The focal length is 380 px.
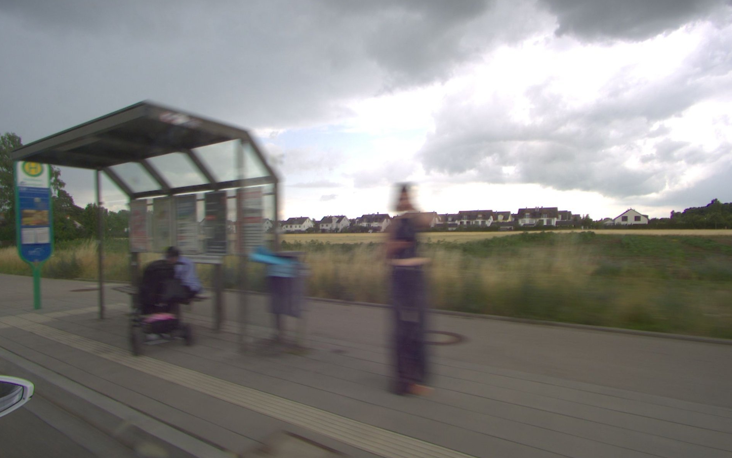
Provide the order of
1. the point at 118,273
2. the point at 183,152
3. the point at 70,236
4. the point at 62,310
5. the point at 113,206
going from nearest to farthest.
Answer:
the point at 183,152, the point at 113,206, the point at 62,310, the point at 118,273, the point at 70,236

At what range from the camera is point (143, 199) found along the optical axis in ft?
21.5

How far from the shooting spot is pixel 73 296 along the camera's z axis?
9384mm

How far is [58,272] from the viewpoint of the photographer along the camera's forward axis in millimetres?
15977

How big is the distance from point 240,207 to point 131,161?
2.01 meters

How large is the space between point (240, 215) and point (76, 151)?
104 inches

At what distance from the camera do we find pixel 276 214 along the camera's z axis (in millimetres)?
4815

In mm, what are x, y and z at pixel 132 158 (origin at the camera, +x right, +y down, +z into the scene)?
(-3499, -1013, 5682)

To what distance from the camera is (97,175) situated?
6344 millimetres

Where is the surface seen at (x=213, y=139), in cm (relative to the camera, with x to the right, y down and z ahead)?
(-193, -109, 481)

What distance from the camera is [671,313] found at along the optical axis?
5.25 meters

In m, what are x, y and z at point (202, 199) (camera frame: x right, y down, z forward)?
(-2.42, -0.42, 5.61)

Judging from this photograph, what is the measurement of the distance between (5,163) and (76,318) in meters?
72.8

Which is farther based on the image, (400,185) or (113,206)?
(113,206)

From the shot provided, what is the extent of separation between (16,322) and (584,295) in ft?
29.7

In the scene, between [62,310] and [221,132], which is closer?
[221,132]

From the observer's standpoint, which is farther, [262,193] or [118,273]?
[118,273]

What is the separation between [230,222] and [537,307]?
4806 mm

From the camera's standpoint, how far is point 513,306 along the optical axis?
625 cm

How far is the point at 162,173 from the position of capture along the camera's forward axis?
5.96m

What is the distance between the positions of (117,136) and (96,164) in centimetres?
255

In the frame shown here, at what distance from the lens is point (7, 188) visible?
58.8 m

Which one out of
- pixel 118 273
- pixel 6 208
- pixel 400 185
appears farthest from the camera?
pixel 6 208
